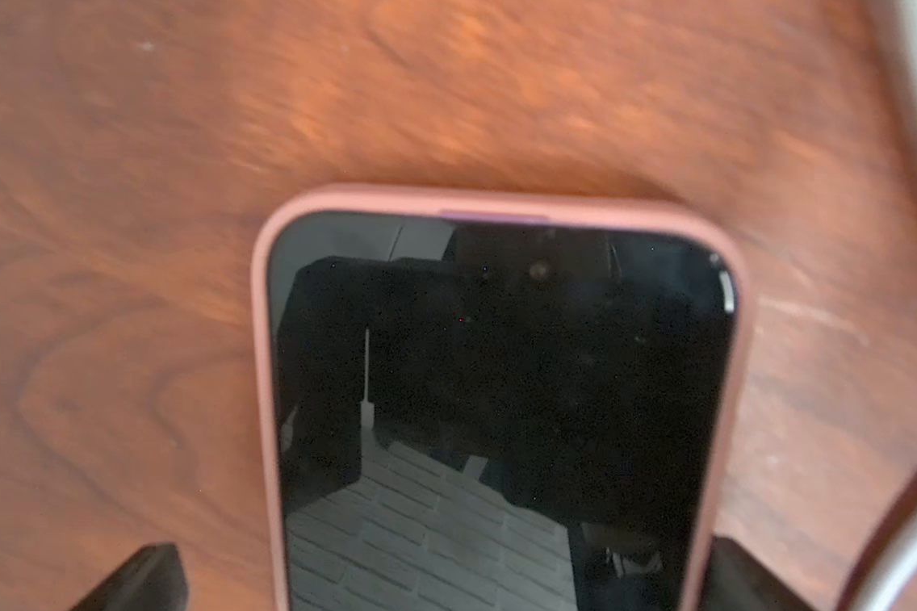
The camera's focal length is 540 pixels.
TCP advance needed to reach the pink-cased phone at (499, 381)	0.7 centimeters.
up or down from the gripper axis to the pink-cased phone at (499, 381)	Up.
